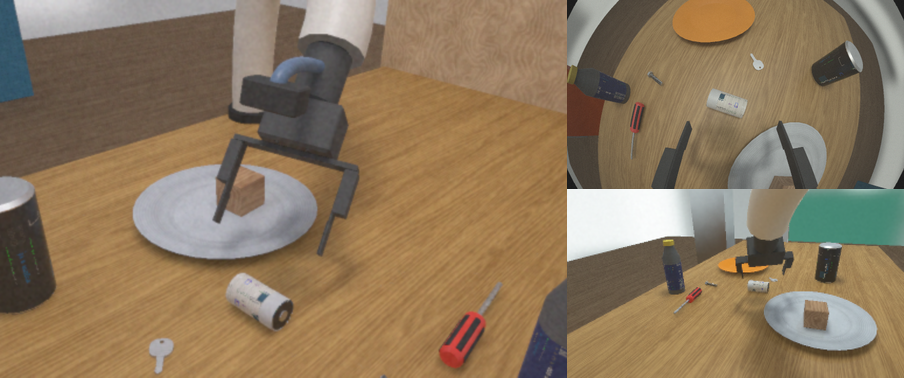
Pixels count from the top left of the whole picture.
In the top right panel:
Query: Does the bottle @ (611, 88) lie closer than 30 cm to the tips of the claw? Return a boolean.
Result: True
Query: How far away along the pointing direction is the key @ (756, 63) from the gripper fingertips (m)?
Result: 0.128 m.
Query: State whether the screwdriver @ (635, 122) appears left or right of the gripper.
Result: Easy: left.
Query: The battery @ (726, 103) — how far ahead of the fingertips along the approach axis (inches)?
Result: Something like 1.9 in.
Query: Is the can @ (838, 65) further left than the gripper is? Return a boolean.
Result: False
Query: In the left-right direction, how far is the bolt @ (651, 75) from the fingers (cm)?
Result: I'd say 17.3 cm to the left.
